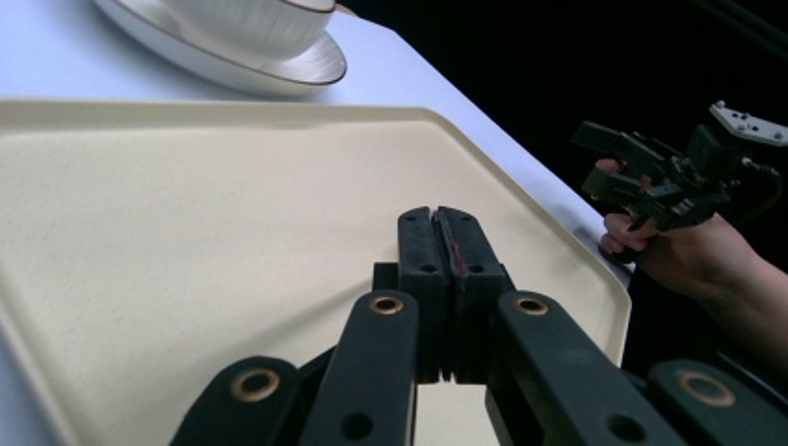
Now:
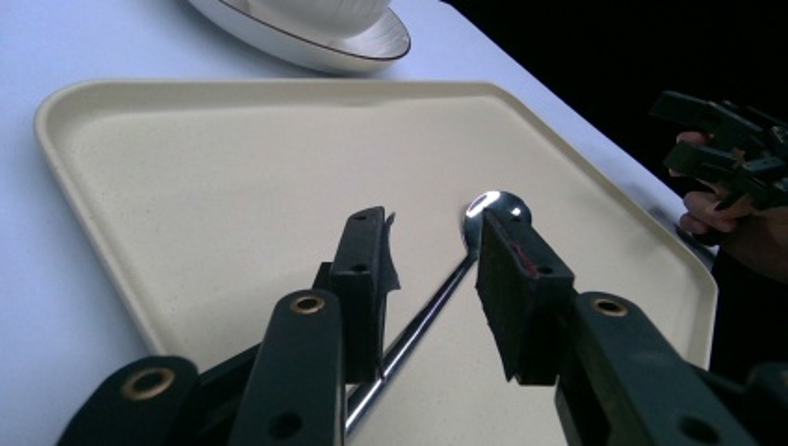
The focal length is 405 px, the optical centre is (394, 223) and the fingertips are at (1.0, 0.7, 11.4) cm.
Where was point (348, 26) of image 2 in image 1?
[281, 51]
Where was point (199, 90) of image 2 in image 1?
[115, 110]
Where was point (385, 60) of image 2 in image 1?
[319, 84]
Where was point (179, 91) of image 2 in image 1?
[91, 112]
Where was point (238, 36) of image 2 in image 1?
[166, 56]
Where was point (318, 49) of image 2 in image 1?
[249, 72]
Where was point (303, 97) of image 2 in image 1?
[232, 119]
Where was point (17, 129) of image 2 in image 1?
out of view
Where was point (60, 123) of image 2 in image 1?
out of view
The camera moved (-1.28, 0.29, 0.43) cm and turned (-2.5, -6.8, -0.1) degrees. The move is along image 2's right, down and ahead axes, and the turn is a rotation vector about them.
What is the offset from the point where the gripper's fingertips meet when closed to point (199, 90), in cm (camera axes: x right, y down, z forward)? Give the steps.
Same point in image 1: (115, 110)
Lens distortion: small, but the parallax is too slight for a reliable depth
Depth by eye ~ 19.0 cm
Right of the camera = (x - centre x) * depth / focal length = (199 - 394) * 19.0 / 405 = -9.1 cm
Down from the camera = (y - centre y) * depth / focal length = (90 - 223) * 19.0 / 405 = -6.2 cm
Offset = (right, down, depth) - fingertips = (-9.1, -6.2, 19.0) - (1.0, 0.7, 11.4) = (-10.1, -6.9, 7.6) cm
Between the fingers? no
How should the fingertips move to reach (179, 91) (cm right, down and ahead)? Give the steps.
Same point in image 1: (91, 112)
Lens distortion: small, but the parallax is too slight for a reliable depth
Depth by eye ~ 18.3 cm
Right of the camera = (x - centre x) * depth / focal length = (179 - 394) * 18.3 / 405 = -9.7 cm
Down from the camera = (y - centre y) * depth / focal length = (91 - 223) * 18.3 / 405 = -6.0 cm
Offset = (right, down, depth) - fingertips = (-9.7, -6.0, 18.3) - (1.0, 0.7, 11.4) = (-10.7, -6.7, 6.9) cm
Between the fingers? no
